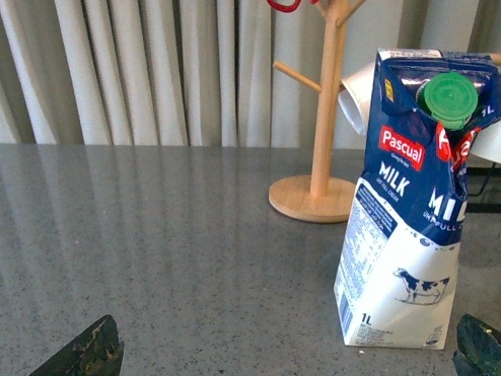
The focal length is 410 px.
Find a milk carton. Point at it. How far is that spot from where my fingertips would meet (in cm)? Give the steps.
Where the fingertips would meet: pixel (280, 321), depth ≈ 10.2 cm
Milk carton: pixel (399, 265), depth ≈ 25.1 cm
Ahead = object depth - fingertip depth = 25.1 - 10.2 = 14.9 cm
Right of the fingertips ≈ 8.7 cm
Down from the fingertips ≈ -0.3 cm
Straight-line distance = √(ahead² + right² + down²) = √(14.9² + 8.7² + (-0.3)²) = 17.3 cm
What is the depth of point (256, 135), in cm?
71.5
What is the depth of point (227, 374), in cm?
28.0
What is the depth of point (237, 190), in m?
0.564
